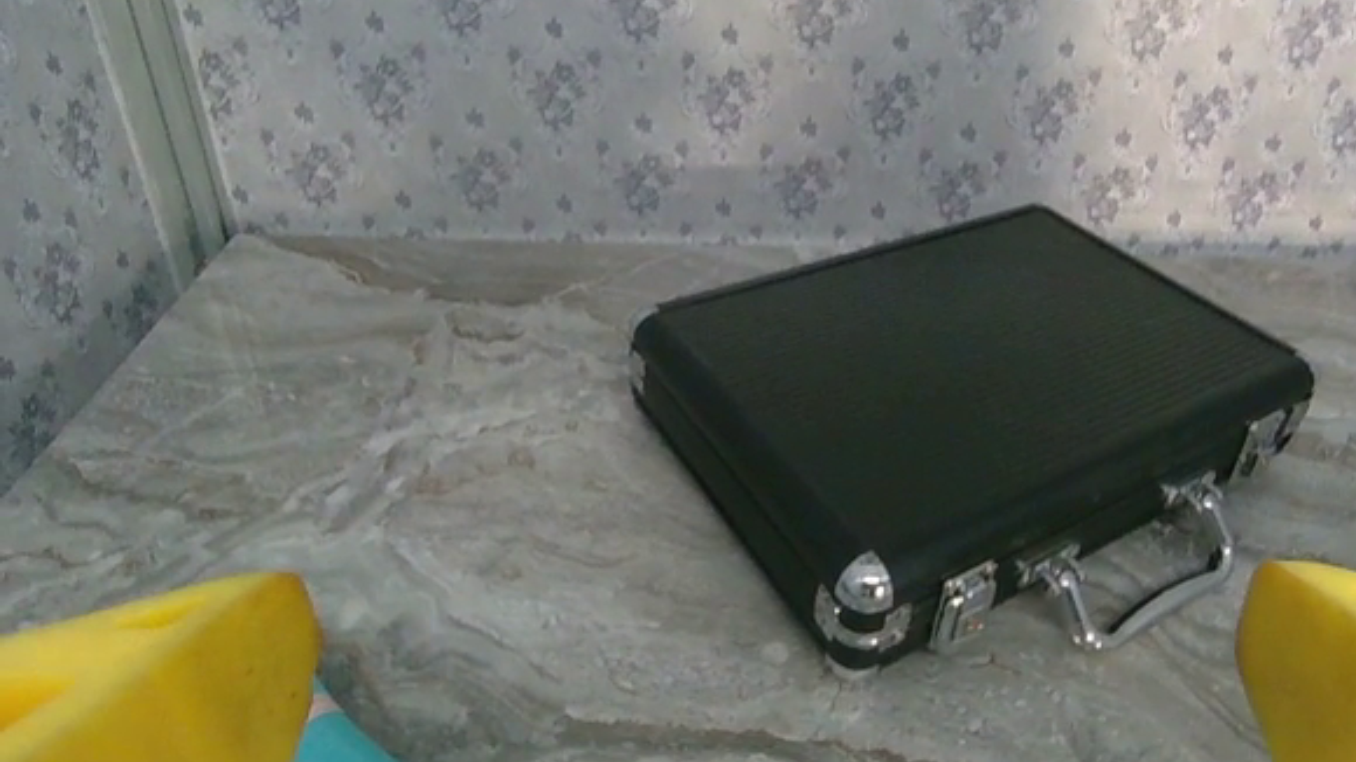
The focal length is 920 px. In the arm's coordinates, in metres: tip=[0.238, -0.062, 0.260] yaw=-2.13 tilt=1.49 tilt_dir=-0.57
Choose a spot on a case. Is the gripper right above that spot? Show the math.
Case: pixel (983, 391)
Spot straight below the gripper: below the picture
Gap right in the picture ≈ 0.114 m
Gap up in the picture ≈ 0.280 m
Picture right, in the arm's axes = (cos(yaw), sin(yaw)) = (cos(-2.13), sin(-2.13)) = (-0.531, -0.848)
Picture up, in the arm's axes = (-sin(yaw), cos(yaw)) = (0.848, -0.531)
Move = gap right × picture right + gap up × picture up = 0.114 × (-0.531, -0.848) + 0.280 × (0.848, -0.531) = (0.177, -0.245) m
Goal = tip + move = (0.238, -0.062) + (0.177, -0.245) = (0.415, -0.307) m
Distance to move = √(0.177² + (-0.245)²) = 0.302 m
Lined up (within 0.02 m)? 0.302 ≥ 0.02, so no
